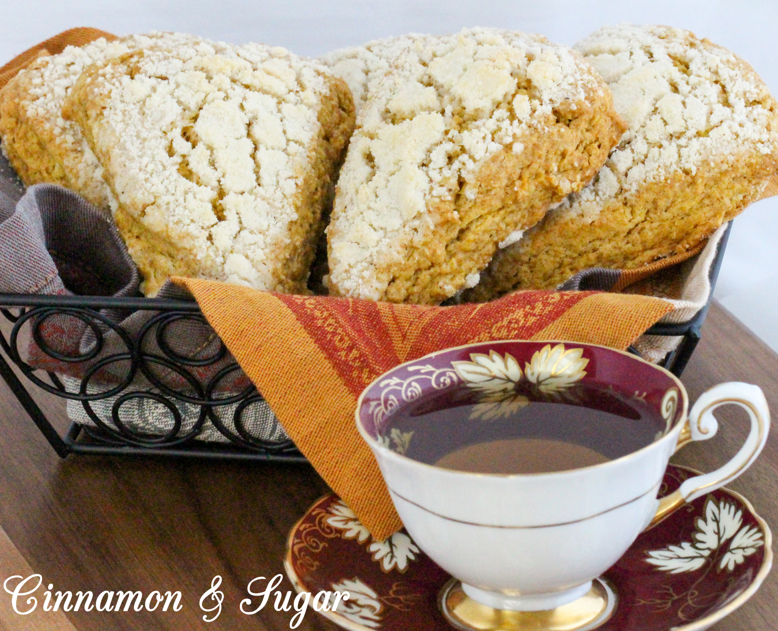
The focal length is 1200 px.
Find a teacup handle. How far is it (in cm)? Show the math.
Position in the image: (707, 431)
Edges: (649, 527), (755, 386)
Apparent size = √((755 - 649)² + (527 - 386)²) = 176 px
Physical size ≈ 4.9 cm
Distance = focal length · physical size / apparent size = 1200 · 4.9 / 176 = 33.4 cm
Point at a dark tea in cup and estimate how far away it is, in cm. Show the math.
Position in the image: (527, 426)
Edges: (394, 429), (664, 424)
Apparent size = √((664 - 394)² + (429 - 424)²) = 270 px
Physical size ≈ 7.8 cm
Distance = focal length · physical size / apparent size = 1200 · 7.8 / 270 = 34.7 cm
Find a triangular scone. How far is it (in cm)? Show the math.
Position in the image: (463, 160)
Edges: (330, 285), (577, 54)
Apparent size = √((577 - 330)² + (285 - 54)²) = 338 px
Physical size ≈ 12.2 cm
Distance = focal length · physical size / apparent size = 1200 · 12.2 / 338 = 43.3 cm
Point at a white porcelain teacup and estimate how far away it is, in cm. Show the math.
Position in the image: (555, 506)
Edges: (390, 487), (764, 443)
Apparent size = √((764 - 390)² + (487 - 443)²) = 377 px
Physical size ≈ 10.3 cm
Distance = focal length · physical size / apparent size = 1200 · 10.3 / 377 = 32.8 cm
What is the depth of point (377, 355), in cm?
39.8
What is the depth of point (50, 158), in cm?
49.8
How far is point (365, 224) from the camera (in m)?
0.43
